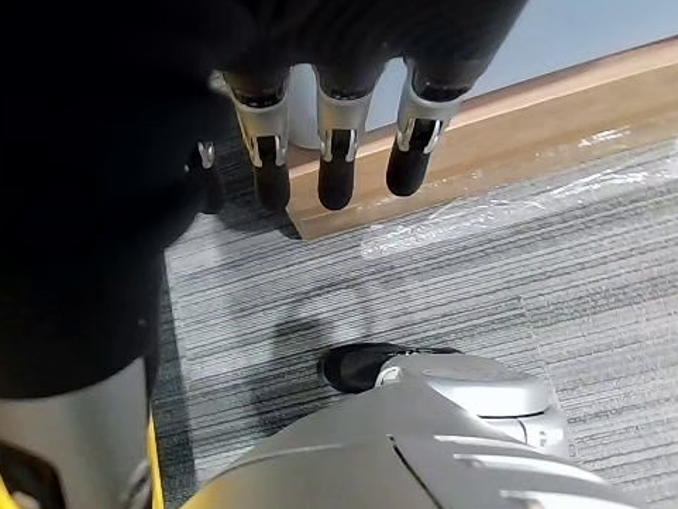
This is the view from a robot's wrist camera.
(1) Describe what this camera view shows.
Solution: Black and silver robotic fingers hang down from the top of the view, above a grey striped carpet. A light brown, wood-coloured edge with shiny clear tape or plastic along it runs across the upper right, with a pale surface beyond it. Silver and black robot parts fill the bottom of the view.
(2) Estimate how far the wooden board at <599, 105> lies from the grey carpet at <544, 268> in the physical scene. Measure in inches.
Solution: 8.2
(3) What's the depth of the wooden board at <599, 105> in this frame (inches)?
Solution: 16.2
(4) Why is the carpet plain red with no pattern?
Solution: The carpet isn't plain red; it is grey with darker streaky lines.
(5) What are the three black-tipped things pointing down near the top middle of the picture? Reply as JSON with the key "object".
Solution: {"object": "robotic fingers"}
